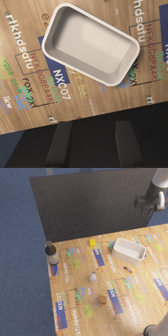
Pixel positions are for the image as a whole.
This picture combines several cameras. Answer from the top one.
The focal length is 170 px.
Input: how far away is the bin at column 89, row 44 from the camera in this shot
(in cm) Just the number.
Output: 38.5
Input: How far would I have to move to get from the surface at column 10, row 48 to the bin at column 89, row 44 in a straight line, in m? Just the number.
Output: 0.181
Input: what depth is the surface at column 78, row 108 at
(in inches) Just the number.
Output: 18.0
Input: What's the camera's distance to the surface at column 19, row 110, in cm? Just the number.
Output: 47.0
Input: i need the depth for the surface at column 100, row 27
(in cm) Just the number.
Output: 36.8
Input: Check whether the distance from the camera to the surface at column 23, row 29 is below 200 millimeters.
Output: Nope
